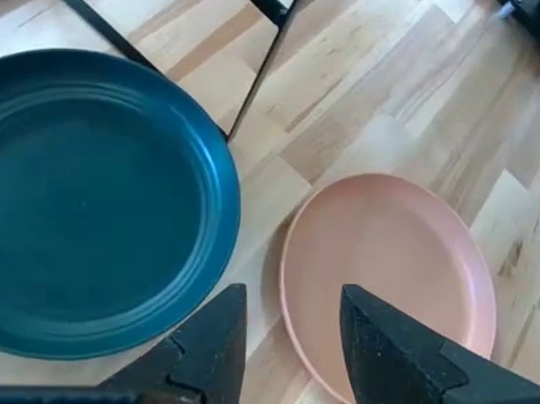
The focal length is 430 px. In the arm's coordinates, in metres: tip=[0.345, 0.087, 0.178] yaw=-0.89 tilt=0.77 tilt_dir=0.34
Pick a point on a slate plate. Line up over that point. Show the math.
Slate plate: pixel (53, 201)
Going straight down, the gripper lands at: (186, 358)
Gap right in the image ≈ -0.093 m
Gap up in the image ≈ 0.092 m
Image right, in the arm's axes = (cos(yaw), sin(yaw)) = (cos(-0.89), sin(-0.89)) = (0.629, -0.777)
Image up, in the arm's axes = (-sin(yaw), cos(yaw)) = (0.777, 0.629)
Move = gap right * image right + gap up * image up = -0.093 * (0.629, -0.777) + 0.092 * (0.777, 0.629) = (0.013, 0.130) m
Goal = tip + move = (0.345, 0.087) + (0.013, 0.130) = (0.358, 0.217) m
Length of the move = sqrt(0.013^2 + 0.130^2) = 0.131 m
Lined up before moving (within 0.02 m)? 0.131 >= 0.02, so no
